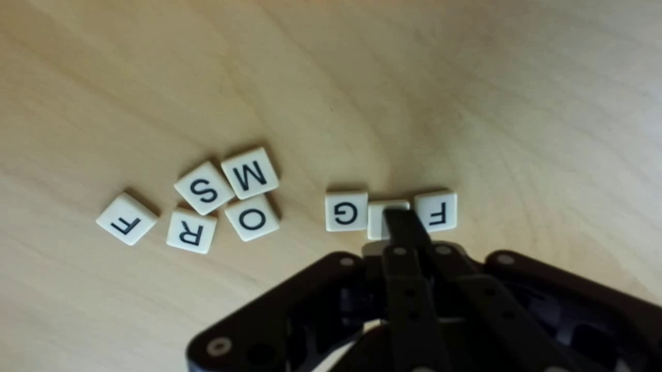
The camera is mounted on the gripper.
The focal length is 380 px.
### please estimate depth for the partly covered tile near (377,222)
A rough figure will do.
171 millimeters

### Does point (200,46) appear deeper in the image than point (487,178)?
no

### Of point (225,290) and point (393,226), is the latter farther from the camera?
no

